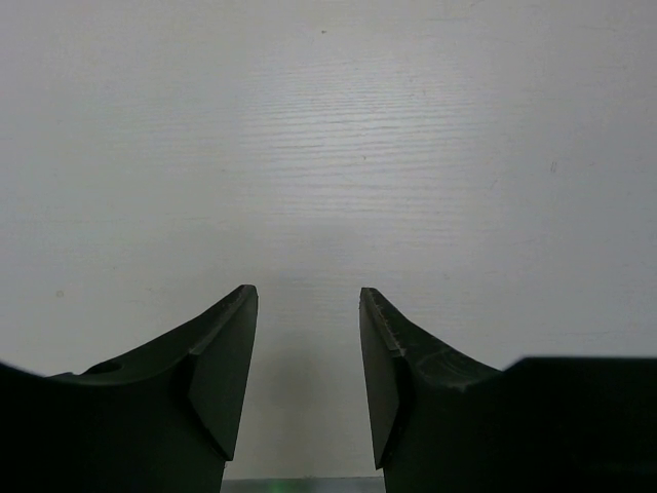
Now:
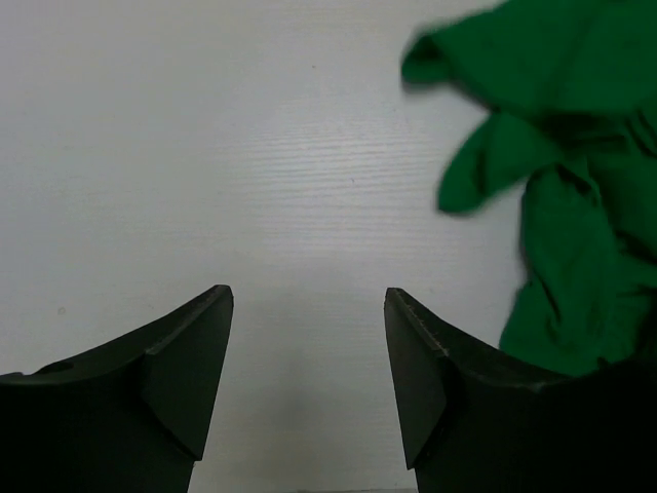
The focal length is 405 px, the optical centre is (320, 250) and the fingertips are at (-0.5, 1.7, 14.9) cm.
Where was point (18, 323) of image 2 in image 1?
[19, 306]
